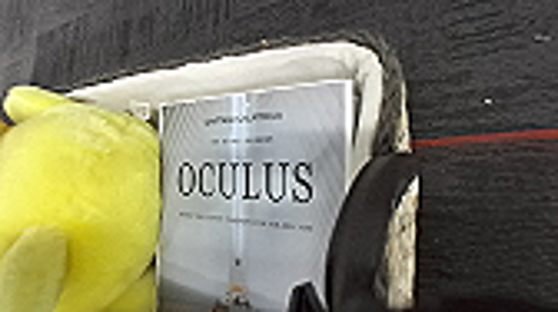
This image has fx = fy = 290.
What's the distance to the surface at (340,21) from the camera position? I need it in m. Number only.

0.365

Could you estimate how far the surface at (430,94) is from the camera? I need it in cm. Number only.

30.2

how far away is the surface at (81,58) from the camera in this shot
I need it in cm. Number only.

65.2

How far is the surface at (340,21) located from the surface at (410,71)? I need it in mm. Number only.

112

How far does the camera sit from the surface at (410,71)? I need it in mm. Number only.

315

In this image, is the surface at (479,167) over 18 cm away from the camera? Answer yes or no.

yes

